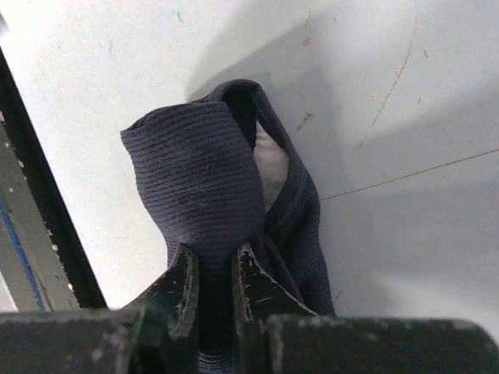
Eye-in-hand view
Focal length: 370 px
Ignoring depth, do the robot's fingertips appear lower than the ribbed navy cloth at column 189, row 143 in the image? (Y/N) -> Y.
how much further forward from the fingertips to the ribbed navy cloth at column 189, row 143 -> 1.5cm.
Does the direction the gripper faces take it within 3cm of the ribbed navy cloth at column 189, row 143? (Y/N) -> N.
